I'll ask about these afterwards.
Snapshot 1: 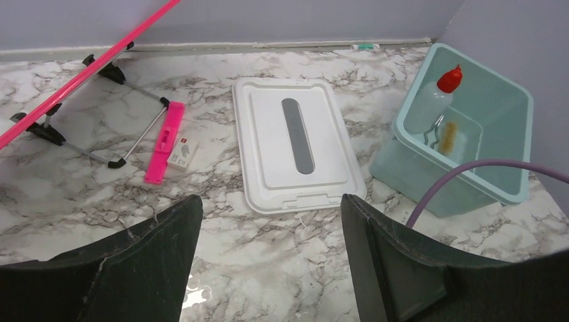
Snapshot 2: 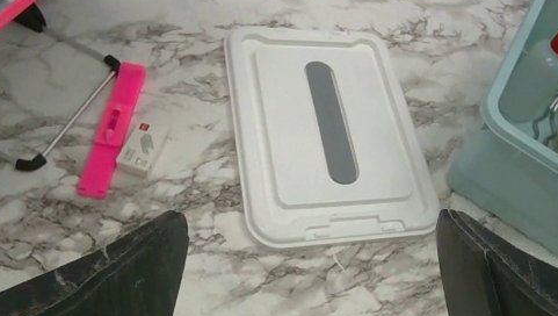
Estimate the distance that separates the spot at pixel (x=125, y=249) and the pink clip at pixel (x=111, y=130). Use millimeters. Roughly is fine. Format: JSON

{"answer_mm": 429}

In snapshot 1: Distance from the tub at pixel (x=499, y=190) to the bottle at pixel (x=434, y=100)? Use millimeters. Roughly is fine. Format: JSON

{"answer_mm": 217}

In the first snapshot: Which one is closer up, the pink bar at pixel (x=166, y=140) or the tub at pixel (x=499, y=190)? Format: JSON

{"answer": "tub"}

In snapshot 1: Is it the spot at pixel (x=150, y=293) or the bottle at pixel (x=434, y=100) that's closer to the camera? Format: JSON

{"answer": "spot at pixel (x=150, y=293)"}

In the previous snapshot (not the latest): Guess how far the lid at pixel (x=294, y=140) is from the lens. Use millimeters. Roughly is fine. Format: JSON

{"answer_mm": 531}

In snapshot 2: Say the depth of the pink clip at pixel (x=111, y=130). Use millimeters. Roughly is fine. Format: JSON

{"answer_mm": 520}

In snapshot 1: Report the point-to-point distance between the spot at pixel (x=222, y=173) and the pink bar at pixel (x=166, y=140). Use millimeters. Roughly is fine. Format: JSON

{"answer_mm": 107}

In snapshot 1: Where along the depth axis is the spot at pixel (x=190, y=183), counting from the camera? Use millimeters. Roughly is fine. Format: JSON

{"answer_mm": 464}

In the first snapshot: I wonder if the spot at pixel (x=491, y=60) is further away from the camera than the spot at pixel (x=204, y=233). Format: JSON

{"answer": true}

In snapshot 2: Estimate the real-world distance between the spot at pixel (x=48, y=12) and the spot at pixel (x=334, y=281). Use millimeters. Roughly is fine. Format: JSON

{"answer_mm": 441}

